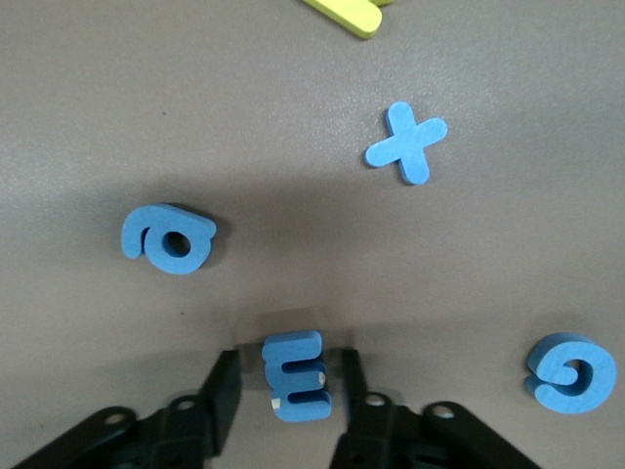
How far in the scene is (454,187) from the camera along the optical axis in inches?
5.60

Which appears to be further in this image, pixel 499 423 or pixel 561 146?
pixel 499 423

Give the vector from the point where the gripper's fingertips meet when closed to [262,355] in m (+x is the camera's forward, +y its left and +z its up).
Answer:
(-0.008, 0.011, 0.010)

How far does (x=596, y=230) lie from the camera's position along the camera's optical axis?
5.67 inches

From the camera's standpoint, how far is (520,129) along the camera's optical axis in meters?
0.138

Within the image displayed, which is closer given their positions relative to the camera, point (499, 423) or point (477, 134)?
point (477, 134)

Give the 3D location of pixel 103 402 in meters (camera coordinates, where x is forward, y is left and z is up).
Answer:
(0.161, 0.091, -0.071)

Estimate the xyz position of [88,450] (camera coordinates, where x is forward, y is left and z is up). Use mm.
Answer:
(96, 58, -55)

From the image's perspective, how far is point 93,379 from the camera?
159 mm

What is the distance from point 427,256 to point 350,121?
0.195 feet

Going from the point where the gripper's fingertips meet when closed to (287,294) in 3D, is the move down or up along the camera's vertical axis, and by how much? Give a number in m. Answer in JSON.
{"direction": "up", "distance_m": 0.036}

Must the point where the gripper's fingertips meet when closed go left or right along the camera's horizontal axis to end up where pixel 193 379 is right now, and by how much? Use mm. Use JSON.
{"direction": "left", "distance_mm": 40}

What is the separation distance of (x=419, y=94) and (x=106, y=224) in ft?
0.424

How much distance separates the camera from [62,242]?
14.9 cm

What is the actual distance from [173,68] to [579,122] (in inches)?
5.91

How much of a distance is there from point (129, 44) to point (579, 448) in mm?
244

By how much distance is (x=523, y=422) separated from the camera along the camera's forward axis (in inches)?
6.28

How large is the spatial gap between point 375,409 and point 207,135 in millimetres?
111

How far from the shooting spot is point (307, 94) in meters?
0.138

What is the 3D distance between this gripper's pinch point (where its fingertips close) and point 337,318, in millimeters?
35

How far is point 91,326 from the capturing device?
6.11 inches

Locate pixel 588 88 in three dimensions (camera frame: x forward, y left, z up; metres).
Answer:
(0.135, -0.099, 0.053)

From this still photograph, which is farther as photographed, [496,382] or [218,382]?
[496,382]

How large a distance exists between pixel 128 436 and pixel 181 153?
9.5 cm

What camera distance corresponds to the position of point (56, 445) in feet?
0.323
